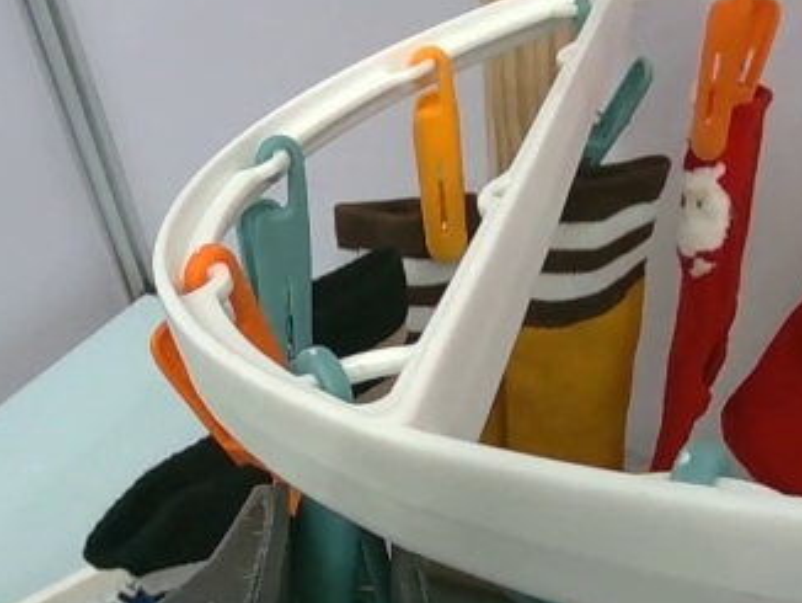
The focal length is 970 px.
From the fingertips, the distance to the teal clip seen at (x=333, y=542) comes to 0.7 inches.
